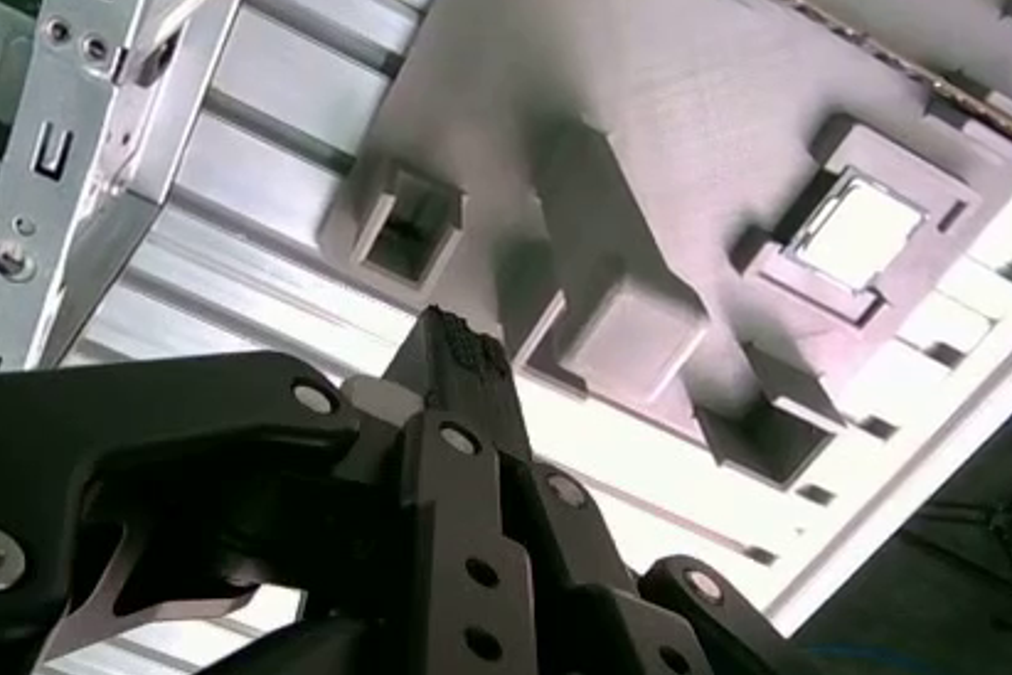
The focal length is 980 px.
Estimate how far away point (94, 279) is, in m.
0.303
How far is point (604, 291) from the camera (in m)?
0.231
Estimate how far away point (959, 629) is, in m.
1.562
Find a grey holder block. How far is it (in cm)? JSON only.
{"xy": [791, 422], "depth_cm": 38.5}
